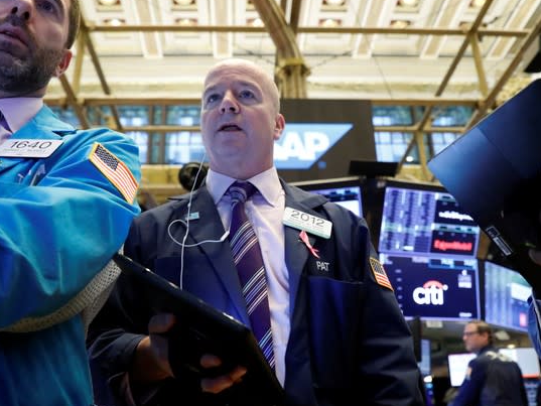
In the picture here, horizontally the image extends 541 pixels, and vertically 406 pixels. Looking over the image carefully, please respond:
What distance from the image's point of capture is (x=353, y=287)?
6.00 feet

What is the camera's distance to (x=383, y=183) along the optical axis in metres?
4.06

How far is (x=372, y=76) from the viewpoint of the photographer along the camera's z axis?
40.4ft

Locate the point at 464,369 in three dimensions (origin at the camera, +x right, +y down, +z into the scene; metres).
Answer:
(1.96, 1.68, 6.21)

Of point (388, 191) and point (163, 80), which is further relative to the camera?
point (163, 80)

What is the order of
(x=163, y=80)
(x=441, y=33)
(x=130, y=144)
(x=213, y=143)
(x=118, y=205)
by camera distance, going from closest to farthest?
(x=118, y=205), (x=130, y=144), (x=213, y=143), (x=441, y=33), (x=163, y=80)

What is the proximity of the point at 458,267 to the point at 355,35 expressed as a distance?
7706 millimetres

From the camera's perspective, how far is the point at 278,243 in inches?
74.9

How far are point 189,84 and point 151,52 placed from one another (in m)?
0.94

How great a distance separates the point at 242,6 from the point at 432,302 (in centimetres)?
736

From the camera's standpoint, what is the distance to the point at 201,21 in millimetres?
10650

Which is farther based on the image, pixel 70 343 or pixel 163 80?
pixel 163 80

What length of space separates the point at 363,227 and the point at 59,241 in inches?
46.1

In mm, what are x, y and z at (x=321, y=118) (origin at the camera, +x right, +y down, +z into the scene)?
(412, -678, 4947)

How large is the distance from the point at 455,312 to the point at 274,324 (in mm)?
3019

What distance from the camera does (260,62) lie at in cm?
1170

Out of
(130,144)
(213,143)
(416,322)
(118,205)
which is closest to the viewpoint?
(118,205)

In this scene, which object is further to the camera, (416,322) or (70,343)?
(416,322)

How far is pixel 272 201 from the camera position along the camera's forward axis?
2035 millimetres

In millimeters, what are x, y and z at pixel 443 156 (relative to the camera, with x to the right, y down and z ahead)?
(401, -107, 1425)

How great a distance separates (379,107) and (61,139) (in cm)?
1308

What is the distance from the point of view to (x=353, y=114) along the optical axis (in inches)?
196

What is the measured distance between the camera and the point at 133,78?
39.9 ft
